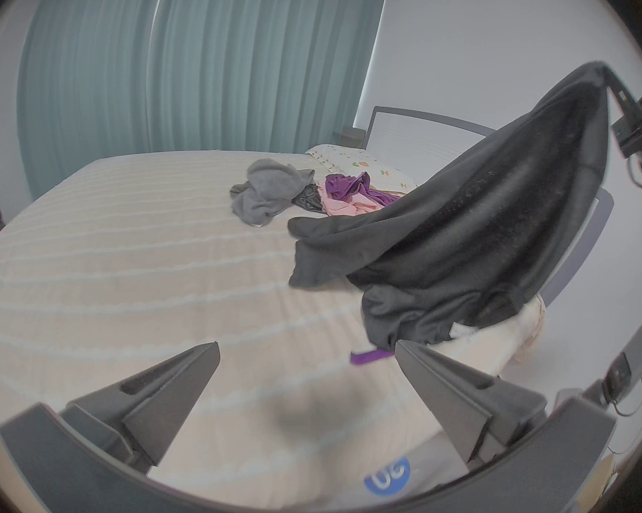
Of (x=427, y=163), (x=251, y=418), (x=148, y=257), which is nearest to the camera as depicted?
(x=251, y=418)

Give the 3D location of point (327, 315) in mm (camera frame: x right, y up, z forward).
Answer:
(10, -92, 292)

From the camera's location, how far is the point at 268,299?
0.290 m

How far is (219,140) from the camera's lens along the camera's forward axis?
4.015 feet

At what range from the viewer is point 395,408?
197 millimetres

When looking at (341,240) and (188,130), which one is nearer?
(341,240)

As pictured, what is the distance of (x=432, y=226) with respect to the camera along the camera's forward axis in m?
0.247

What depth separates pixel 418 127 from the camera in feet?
2.922

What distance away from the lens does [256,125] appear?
1.252m

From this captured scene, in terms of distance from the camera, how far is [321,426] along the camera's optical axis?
0.557 ft

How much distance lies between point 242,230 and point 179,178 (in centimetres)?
45.3

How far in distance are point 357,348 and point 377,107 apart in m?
1.561

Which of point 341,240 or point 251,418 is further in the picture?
point 341,240

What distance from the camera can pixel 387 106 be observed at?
1.096m

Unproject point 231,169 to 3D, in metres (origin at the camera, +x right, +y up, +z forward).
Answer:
(-0.388, 0.383, 0.744)

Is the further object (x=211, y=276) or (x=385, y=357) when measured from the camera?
(x=211, y=276)

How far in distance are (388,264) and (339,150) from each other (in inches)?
40.13

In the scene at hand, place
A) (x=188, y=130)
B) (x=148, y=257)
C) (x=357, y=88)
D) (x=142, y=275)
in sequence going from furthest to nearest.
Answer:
(x=357, y=88), (x=188, y=130), (x=148, y=257), (x=142, y=275)

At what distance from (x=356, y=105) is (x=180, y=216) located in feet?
5.670

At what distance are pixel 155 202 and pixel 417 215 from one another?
25.11 inches

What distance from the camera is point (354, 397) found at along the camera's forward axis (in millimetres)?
202

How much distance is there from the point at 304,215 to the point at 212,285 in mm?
327

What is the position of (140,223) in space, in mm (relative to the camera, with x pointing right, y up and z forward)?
(-432, 78, 344)
